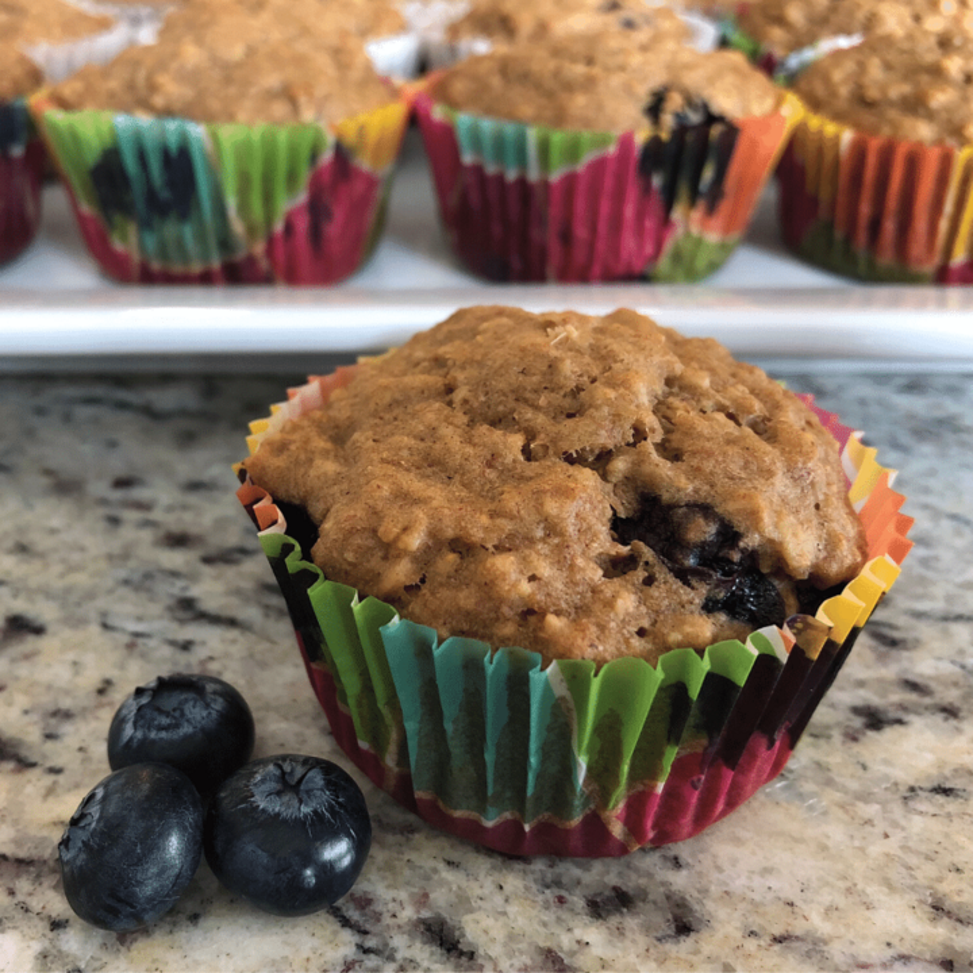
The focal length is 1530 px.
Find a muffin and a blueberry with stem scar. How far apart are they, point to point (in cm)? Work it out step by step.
Muffin: pixel (569, 572), depth ≈ 16.3 cm
Blueberry with stem scar: pixel (288, 834), depth ≈ 15.9 cm
Difference in the image plane ≈ 4.0 cm
Depth difference = 16.3 - 15.9 = 0.4 cm
Straight-line distance = √(difference in the image plane² + depth difference²) = √(4.0² + 0.4²) = 4.0 cm
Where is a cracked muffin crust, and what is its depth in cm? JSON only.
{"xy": [569, 485], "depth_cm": 16.6}
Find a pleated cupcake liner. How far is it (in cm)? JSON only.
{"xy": [568, 712], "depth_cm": 16.0}
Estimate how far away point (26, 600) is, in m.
0.21
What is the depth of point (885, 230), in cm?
27.0
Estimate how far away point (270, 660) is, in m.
0.20
